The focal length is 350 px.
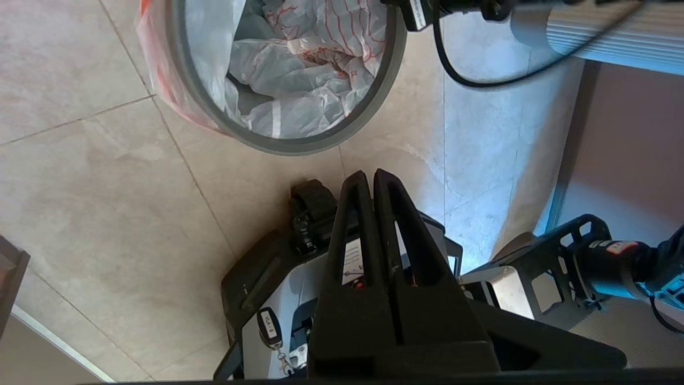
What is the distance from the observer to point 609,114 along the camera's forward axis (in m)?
1.05

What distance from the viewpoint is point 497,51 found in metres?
0.89

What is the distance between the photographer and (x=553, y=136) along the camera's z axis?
1161 millimetres

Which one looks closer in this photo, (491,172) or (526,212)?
(491,172)

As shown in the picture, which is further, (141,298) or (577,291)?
(141,298)

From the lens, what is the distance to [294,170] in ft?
2.50

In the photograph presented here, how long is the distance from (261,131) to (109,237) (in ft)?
1.50

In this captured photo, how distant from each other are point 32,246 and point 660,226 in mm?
1568

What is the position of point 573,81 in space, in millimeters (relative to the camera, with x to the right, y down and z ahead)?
(722, -360, 1068)

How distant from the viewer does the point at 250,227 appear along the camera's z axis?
775 mm

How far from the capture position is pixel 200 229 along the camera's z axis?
2.356 ft

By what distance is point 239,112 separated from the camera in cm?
36.0

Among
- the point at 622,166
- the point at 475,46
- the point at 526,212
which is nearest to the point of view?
the point at 475,46

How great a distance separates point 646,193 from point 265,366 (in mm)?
1195

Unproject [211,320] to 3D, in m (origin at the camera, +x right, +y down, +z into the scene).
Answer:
(-0.317, 0.301, 0.846)

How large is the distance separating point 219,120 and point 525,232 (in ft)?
4.49

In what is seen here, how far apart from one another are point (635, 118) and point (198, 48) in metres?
1.19

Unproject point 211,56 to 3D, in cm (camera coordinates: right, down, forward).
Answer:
(-12.3, -13.4, 32.8)

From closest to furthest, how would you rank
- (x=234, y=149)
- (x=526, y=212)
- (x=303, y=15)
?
1. (x=303, y=15)
2. (x=234, y=149)
3. (x=526, y=212)

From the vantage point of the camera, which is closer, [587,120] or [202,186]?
[202,186]

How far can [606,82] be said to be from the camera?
102.0cm

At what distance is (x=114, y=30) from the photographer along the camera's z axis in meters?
0.51

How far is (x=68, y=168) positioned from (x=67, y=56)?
0.17m
